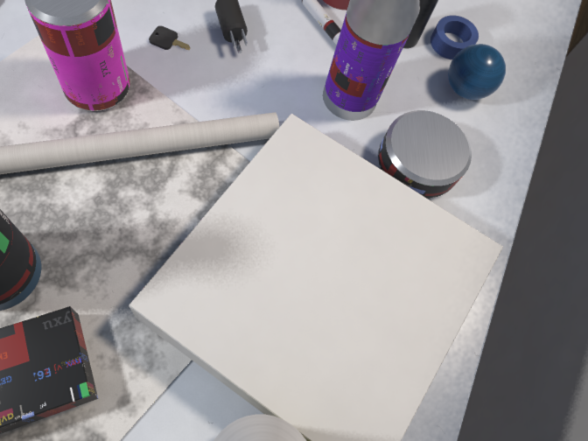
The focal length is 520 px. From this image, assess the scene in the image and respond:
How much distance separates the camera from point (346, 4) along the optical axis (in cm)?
60.2

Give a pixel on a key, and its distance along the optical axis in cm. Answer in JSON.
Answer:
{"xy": [166, 38], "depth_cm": 55.4}

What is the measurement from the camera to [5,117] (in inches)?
19.38

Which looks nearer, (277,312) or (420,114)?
(277,312)

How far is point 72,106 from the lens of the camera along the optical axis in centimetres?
50.7

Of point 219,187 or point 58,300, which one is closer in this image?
point 58,300

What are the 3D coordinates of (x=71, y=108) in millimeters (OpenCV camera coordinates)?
(-221, -112, 506)

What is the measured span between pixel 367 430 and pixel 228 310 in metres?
0.135

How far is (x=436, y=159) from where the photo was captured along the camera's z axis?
49.9 cm

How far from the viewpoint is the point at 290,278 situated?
0.419 m

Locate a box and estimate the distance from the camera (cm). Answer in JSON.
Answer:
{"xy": [22, 374], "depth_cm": 37.7}

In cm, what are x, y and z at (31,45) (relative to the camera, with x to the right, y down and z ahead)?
(-27.4, -18.3, 53.0)

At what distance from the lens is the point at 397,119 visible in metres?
0.514

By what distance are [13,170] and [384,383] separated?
0.368 meters

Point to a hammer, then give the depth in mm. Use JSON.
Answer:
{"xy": [93, 145], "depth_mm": 465}

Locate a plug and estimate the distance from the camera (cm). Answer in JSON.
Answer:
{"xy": [232, 22], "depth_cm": 54.4}

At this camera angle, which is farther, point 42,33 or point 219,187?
point 219,187

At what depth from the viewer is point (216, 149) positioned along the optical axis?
510mm

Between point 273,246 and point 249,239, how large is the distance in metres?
0.020

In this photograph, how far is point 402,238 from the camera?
44.7cm

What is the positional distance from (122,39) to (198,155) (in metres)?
0.166
